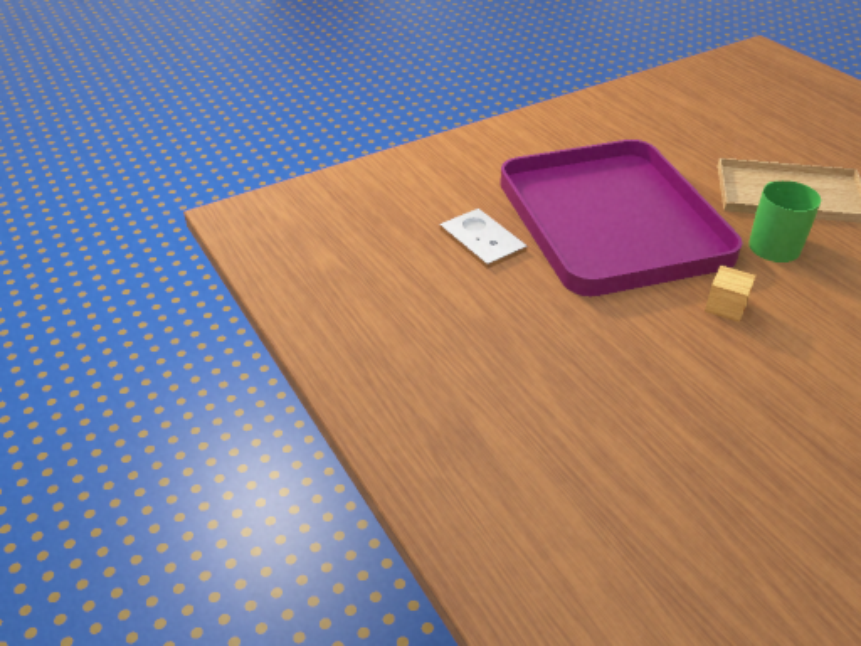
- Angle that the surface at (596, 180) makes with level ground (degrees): 0
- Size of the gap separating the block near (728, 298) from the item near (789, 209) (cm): 10
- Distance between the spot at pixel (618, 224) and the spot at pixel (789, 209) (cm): 23
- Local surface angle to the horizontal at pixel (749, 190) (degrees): 0
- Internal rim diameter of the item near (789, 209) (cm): 7
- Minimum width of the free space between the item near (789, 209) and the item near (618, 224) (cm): 2
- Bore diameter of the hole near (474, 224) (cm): 3
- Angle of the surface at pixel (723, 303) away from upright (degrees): 0
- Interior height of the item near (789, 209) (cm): 8
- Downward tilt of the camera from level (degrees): 42
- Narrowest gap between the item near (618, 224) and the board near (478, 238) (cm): 2
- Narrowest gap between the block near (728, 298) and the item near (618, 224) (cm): 3
